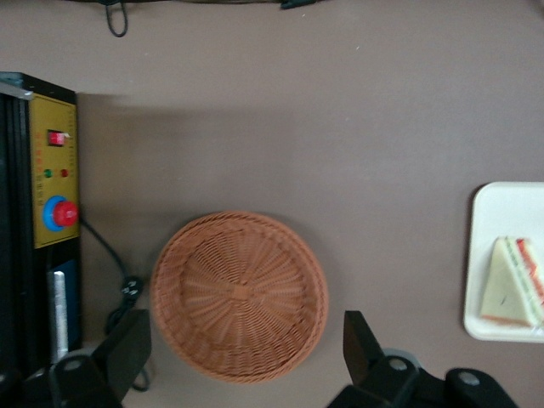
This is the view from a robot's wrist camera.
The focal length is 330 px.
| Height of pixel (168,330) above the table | 4.6 centimeters |
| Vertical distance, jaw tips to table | 40.9 centimeters |
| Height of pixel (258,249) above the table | 1.6 centimeters |
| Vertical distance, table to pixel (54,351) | 9.6 centimeters |
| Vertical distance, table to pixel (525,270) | 4.1 centimeters |
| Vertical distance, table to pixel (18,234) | 12.7 centimeters |
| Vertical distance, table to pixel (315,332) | 5.8 centimeters |
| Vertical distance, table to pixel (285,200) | 0.0 centimeters |
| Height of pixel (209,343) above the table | 1.6 centimeters |
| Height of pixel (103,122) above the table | 0.0 centimeters |
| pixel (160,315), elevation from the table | 4.9 centimeters |
